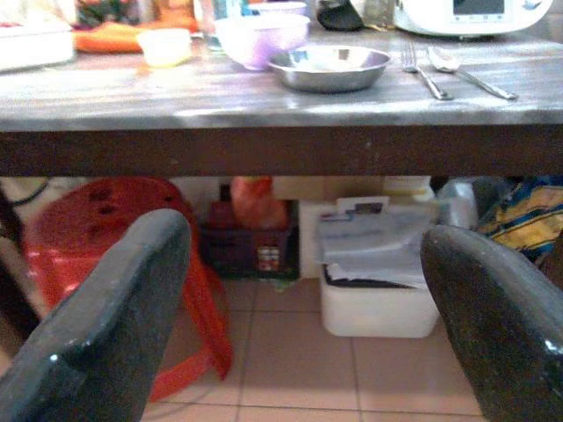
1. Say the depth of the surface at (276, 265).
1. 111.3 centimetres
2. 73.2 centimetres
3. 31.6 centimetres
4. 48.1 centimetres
1
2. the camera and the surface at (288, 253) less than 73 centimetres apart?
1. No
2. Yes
1
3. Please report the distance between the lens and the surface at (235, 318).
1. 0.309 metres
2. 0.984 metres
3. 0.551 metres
2
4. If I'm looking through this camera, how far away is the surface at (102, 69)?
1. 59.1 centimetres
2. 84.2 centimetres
1
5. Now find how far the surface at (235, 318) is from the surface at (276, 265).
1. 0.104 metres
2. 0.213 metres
2
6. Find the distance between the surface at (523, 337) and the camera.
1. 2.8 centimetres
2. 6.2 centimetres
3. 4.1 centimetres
2
